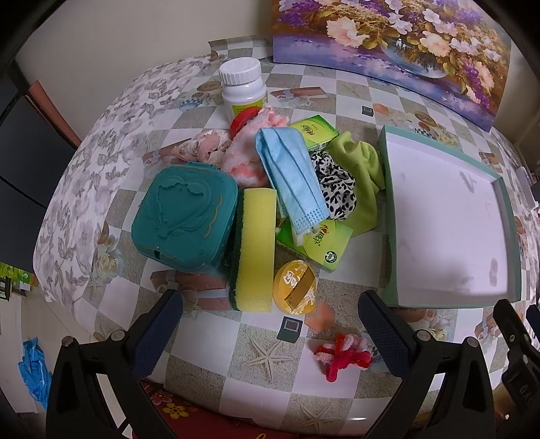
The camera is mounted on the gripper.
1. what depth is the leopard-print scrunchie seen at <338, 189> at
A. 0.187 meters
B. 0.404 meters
A
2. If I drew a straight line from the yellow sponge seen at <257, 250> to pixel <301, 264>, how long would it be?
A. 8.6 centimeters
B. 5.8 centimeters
B
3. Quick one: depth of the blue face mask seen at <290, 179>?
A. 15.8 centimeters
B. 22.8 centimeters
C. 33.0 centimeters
A
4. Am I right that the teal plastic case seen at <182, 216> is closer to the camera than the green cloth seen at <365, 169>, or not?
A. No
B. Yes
B
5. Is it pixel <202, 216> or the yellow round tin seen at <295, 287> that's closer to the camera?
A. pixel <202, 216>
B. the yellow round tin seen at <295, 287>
A
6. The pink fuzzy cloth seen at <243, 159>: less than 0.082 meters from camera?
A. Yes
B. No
B
